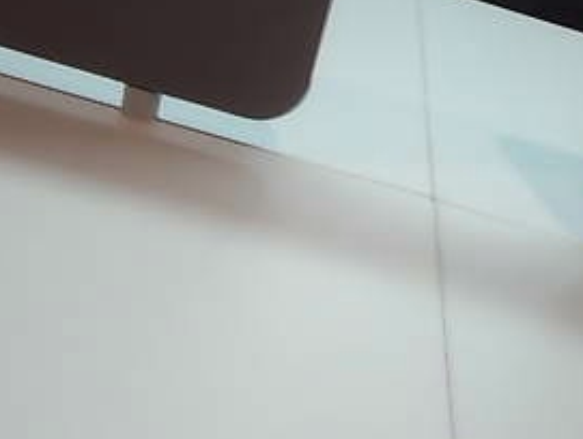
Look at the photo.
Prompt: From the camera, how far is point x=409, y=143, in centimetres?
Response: 73.9 centimetres

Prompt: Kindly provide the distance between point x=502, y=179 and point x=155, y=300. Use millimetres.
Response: 350 millimetres

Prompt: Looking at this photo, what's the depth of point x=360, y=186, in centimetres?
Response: 64.0 centimetres

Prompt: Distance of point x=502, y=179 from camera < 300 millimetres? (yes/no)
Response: no

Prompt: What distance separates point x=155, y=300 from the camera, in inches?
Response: 17.9 inches

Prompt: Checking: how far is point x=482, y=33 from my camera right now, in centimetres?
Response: 114.4 centimetres

